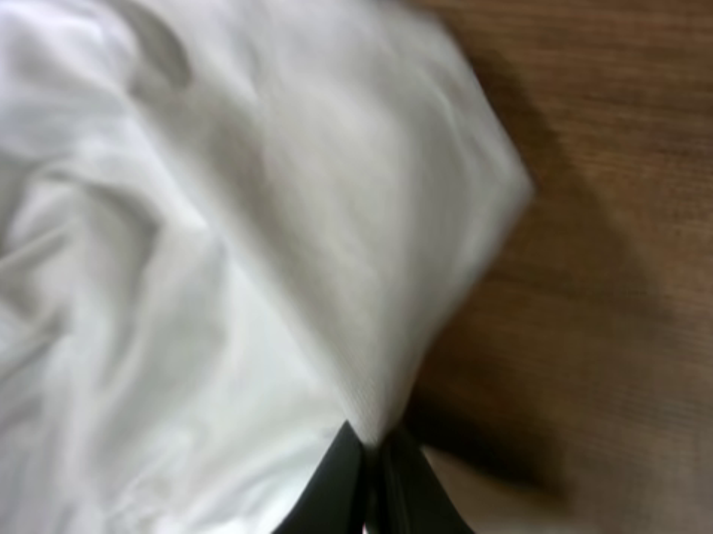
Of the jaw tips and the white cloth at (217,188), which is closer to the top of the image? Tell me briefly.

The white cloth at (217,188) is nearer the top of the image than the jaw tips.

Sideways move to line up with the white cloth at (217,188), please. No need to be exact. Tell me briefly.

It comes to 62 mm left.

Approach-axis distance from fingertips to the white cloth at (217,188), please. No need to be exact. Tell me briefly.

Something like 112 mm.

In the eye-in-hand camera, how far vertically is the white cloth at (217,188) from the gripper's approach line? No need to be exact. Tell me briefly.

Jog 19 mm up.

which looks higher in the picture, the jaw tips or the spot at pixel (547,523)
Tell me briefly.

In the picture, the jaw tips appear higher than the spot at pixel (547,523).

